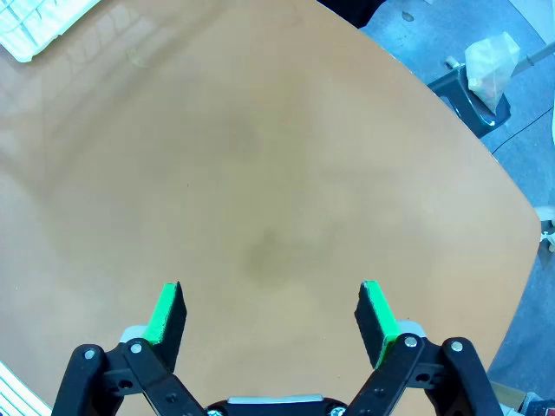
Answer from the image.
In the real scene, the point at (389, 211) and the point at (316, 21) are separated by 256 mm, point to point.
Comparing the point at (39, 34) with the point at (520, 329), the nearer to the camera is the point at (39, 34).
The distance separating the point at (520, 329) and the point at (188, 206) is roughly 1869 mm.
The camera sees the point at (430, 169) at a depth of 357 mm.
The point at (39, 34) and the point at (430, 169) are 533 mm apart.
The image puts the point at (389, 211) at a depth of 339 mm.
